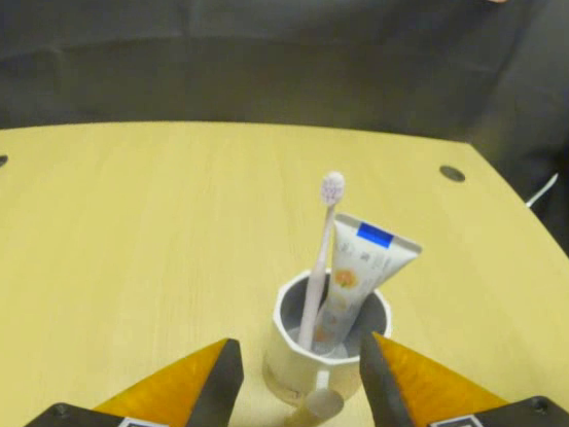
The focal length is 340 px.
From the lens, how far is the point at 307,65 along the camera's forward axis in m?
0.595

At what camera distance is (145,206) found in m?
0.459

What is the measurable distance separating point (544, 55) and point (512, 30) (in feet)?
0.298

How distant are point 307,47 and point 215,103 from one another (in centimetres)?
23.2

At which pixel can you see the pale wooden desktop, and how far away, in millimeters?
[74,263], 359 millimeters

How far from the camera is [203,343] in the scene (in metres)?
0.311

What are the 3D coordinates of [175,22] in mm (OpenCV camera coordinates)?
(-220, -426, 521)

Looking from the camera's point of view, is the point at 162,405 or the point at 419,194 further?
the point at 419,194

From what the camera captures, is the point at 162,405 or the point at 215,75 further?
the point at 215,75

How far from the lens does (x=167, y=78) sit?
1.996 feet

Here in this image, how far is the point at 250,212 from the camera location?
476mm

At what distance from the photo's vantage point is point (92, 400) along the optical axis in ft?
0.765

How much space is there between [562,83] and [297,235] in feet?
2.188

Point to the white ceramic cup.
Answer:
(316, 351)

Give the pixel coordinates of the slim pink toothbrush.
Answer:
[323,243]

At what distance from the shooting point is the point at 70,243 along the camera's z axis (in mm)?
382

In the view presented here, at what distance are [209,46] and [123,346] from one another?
0.600 meters

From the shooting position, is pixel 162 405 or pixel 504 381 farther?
pixel 504 381

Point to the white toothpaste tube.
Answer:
(359, 274)

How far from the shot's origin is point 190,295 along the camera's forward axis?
0.354 meters

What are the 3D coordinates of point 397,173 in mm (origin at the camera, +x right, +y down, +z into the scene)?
(210, -85, 581)
